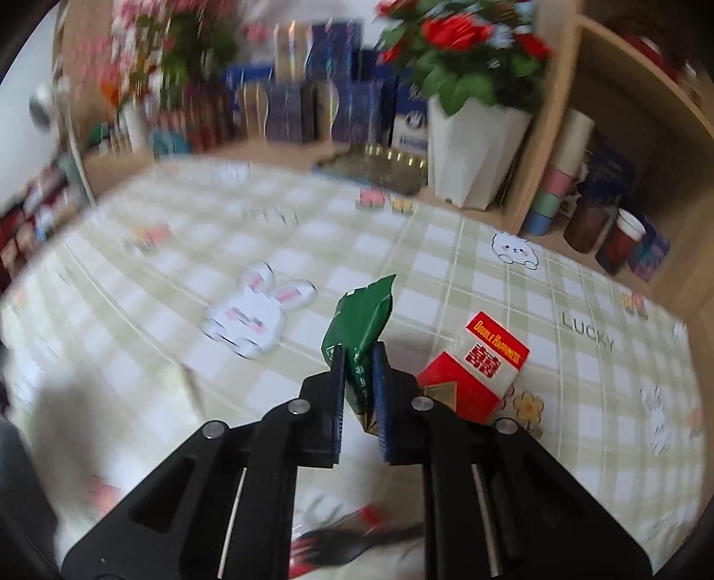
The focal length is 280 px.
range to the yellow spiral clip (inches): yellow spiral clip not visible
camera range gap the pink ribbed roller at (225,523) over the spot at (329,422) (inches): not visible
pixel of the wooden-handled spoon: not visible
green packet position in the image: (361,325)
